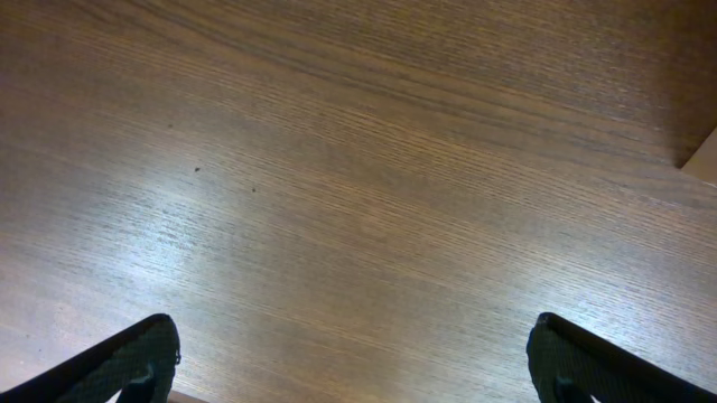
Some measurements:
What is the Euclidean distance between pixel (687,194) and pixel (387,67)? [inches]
Approx. 7.4 inches
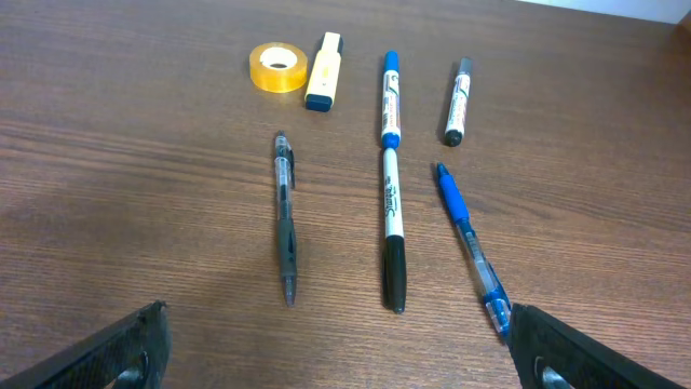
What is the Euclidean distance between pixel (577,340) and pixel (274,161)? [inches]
Approx. 9.1 inches
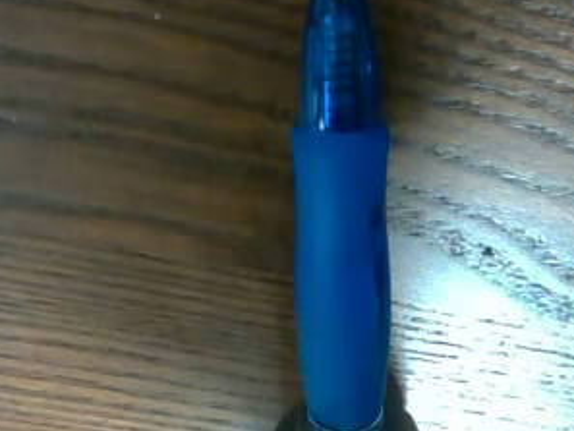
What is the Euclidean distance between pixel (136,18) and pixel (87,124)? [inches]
Approx. 0.6 inches
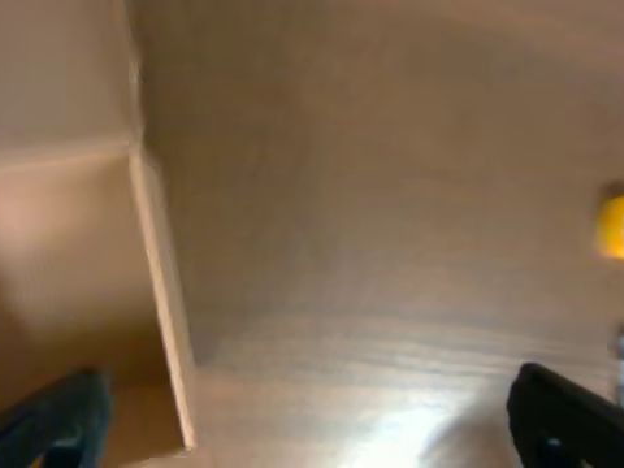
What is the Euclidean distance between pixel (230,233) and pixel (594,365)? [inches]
Approx. 12.9 inches
